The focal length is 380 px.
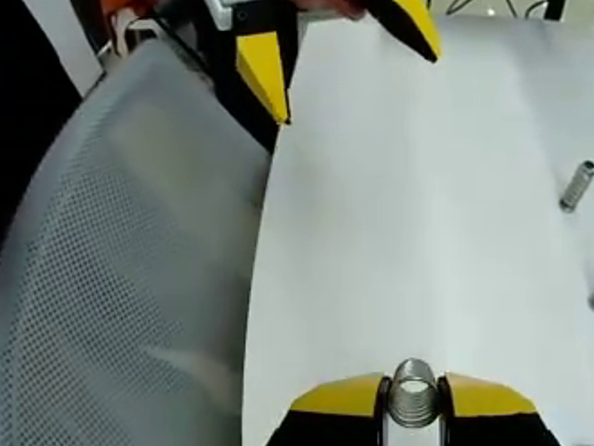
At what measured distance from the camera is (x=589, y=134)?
304 millimetres

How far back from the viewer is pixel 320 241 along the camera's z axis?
316 mm

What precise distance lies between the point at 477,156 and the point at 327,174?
14.2 cm

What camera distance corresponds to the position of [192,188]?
319 millimetres

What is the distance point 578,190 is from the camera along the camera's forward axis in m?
0.243

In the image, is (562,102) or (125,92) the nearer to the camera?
(125,92)

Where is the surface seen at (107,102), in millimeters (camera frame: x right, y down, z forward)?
(-148, -85, 253)

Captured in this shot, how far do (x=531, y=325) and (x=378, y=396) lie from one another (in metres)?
0.201

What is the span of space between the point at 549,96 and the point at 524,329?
0.908ft

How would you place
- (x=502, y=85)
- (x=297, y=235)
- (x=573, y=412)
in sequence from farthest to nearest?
(x=502, y=85)
(x=297, y=235)
(x=573, y=412)

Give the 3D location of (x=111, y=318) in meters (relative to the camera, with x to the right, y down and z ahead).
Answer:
(-0.147, 0.071, 0.264)

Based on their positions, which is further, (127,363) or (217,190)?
(217,190)

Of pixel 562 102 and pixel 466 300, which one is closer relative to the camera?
pixel 466 300

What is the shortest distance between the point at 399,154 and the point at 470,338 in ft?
0.597

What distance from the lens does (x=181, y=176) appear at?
1.019 ft

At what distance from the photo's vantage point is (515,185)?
0.296 metres

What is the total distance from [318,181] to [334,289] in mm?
108

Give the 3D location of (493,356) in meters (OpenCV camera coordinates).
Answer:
(0.132, 0.097, 0.230)

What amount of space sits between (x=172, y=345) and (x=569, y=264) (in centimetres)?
33.3

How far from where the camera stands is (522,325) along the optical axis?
23.5cm

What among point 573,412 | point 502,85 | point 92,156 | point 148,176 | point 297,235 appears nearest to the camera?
point 573,412

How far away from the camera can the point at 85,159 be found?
246 millimetres

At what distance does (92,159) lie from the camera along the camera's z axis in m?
0.251
